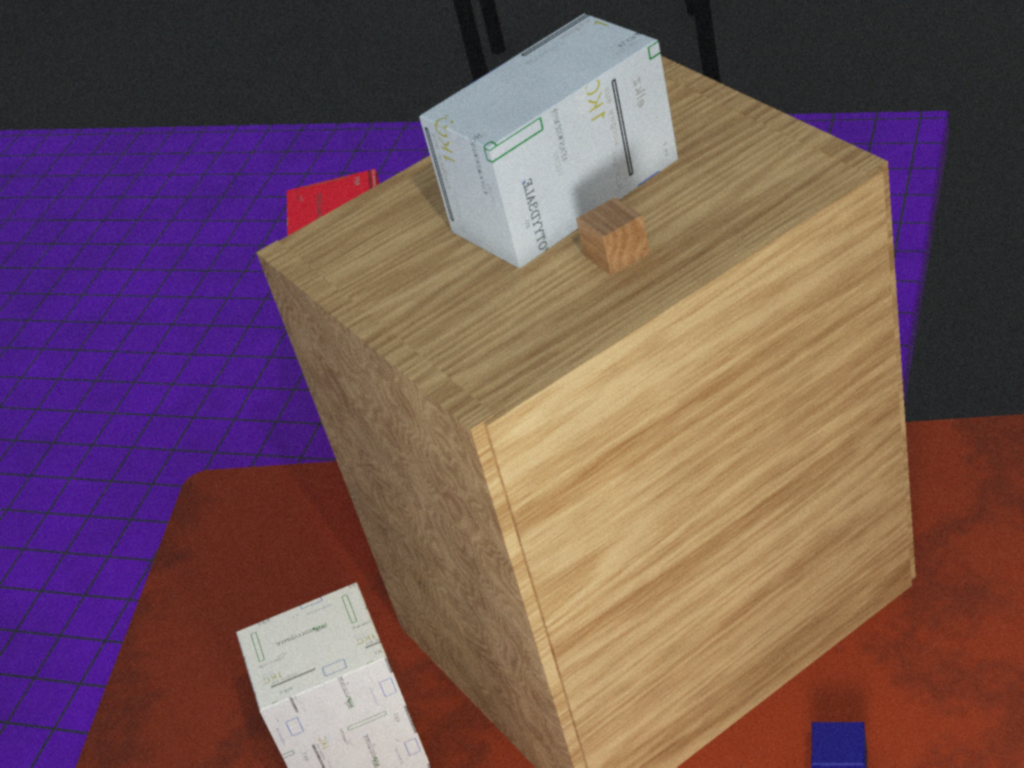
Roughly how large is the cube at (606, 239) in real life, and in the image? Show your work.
Real span ~ 3.6 cm
Edge pixels: (583, 252), (642, 220)
Apparent span = sqrt((642 - 583)**2 + (252 - 220)**2) = 67 px
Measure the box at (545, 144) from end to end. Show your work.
Real span ~ 13.6 cm
Edge pixels: (445, 207), (662, 71)
Apparent span = sqrt((662 - 445)**2 + (207 - 71)**2) = 256 px
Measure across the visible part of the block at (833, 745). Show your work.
Real span ~ 3.2 cm
Edge pixels: (811, 745), (866, 745)
Apparent span = 866 - 811 = 55 px
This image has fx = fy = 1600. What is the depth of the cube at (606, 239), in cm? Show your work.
Depth = focal length * real span / apparent span = 1600 * 3.6 / 67 = 86.0 cm
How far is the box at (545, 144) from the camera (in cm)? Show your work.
Depth = focal length * real span / apparent span = 1600 * 13.6 / 256 = 85.0 cm
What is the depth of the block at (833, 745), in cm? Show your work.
Depth = focal length * real span / apparent span = 1600 * 3.2 / 55 = 93.1 cm
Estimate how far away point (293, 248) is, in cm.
90.4
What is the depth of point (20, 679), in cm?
116.2
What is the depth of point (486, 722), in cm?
104.2
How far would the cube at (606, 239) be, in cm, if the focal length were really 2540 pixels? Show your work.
Depth = focal length * real span / apparent span = 2540 * 3.6 / 67 = 136.5 cm
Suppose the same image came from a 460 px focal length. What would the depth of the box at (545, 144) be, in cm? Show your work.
Depth = focal length * real span / apparent span = 460 * 13.6 / 256 = 24.4 cm
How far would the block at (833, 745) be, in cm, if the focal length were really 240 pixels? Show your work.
Depth = focal length * real span / apparent span = 240 * 3.2 / 55 = 14.0 cm
